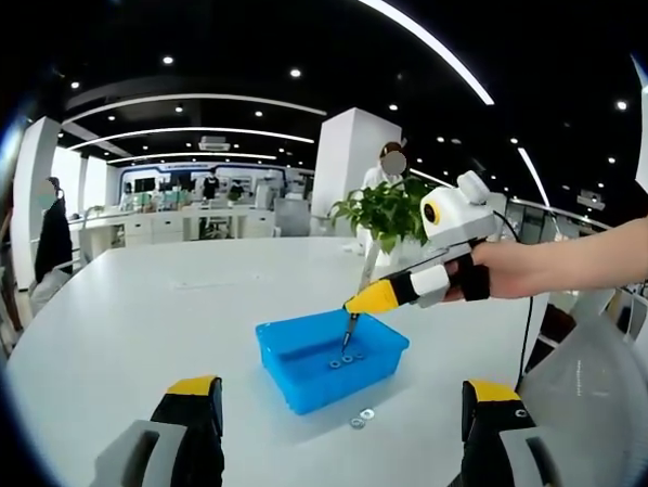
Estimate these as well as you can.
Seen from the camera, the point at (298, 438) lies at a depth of 161 millimetres.
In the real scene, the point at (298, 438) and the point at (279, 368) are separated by 78 millimetres, point to point.
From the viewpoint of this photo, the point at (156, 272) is 545 millimetres away.
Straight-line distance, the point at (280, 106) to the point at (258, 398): 4064 millimetres.
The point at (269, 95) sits 2896 millimetres from the camera.
